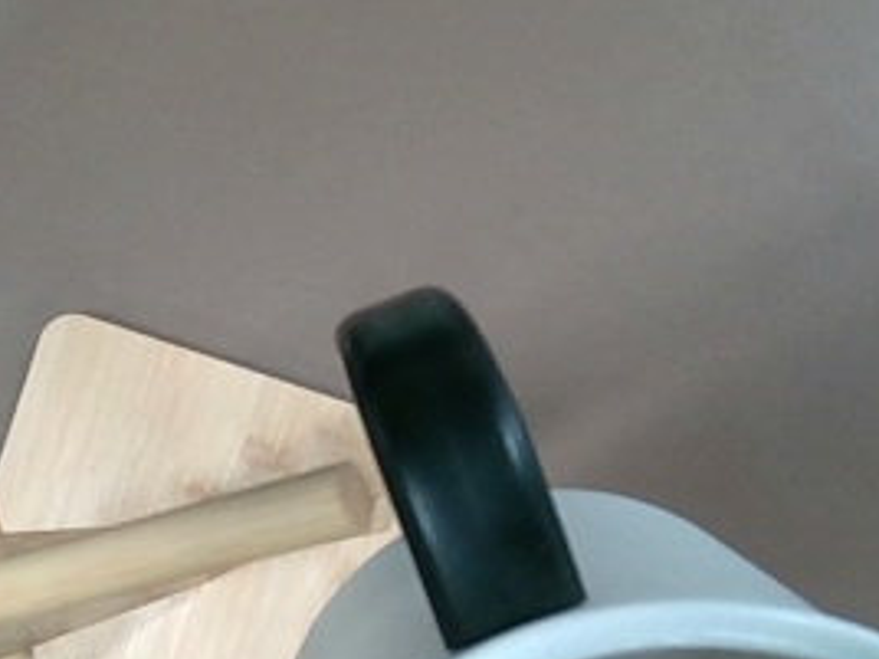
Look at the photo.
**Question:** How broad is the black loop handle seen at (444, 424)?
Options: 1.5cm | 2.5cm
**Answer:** 1.5cm

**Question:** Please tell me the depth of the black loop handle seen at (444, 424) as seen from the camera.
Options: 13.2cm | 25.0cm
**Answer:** 13.2cm

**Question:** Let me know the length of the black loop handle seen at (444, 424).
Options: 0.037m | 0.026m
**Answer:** 0.037m

